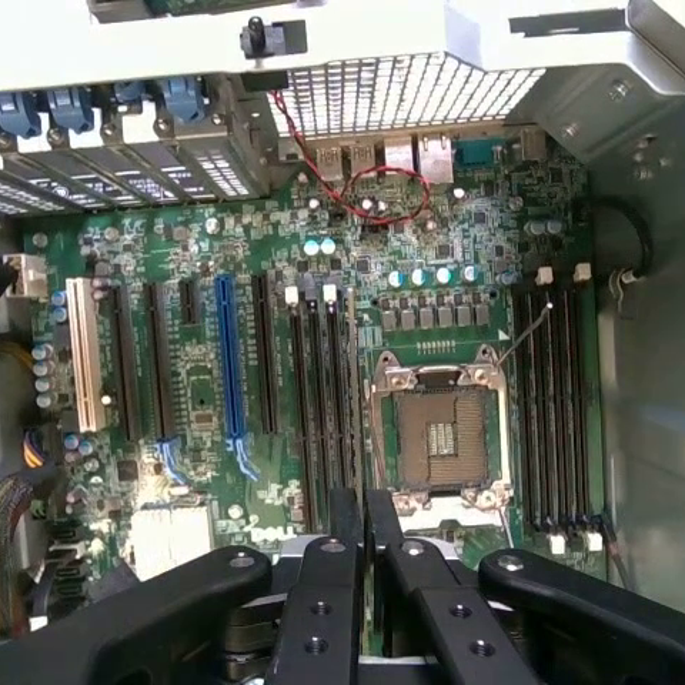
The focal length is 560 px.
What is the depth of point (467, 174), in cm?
31.3
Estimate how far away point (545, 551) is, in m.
0.314
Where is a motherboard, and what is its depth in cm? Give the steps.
Pixel: (246, 357)
Edge pixels: (36, 383), (595, 356)
Size in pixels = √((595 − 36)² + (383 − 356)²) = 560 px
True size ≈ 31.9 cm
Depth = focal length × true size ÷ size in pixels = 560 × 31.9 ÷ 560 = 31.9 cm
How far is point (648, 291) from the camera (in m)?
0.266
